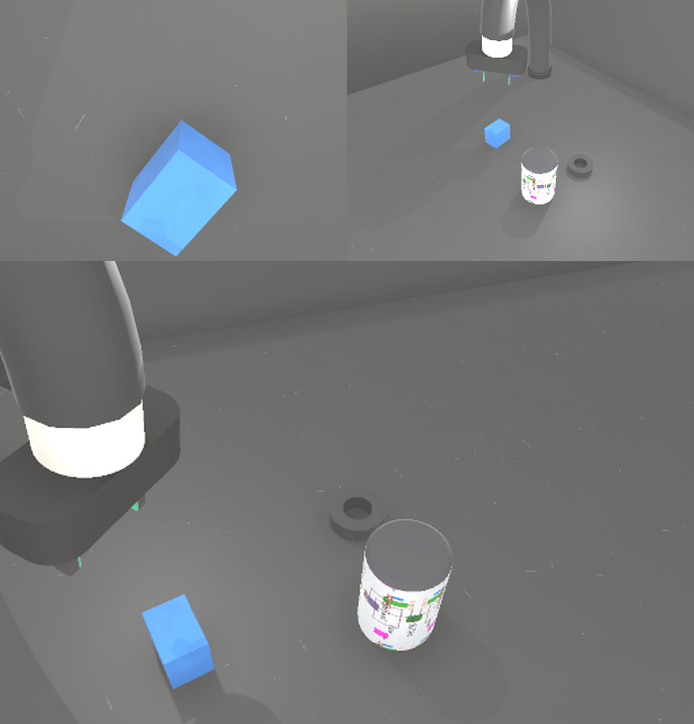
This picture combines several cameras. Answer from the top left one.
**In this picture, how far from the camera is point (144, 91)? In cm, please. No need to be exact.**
25 centimetres or so.

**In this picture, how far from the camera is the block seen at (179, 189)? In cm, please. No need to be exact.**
22 centimetres or so.

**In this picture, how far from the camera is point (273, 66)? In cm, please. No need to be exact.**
24 centimetres or so.

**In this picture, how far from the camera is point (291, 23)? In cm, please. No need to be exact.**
24 centimetres or so.

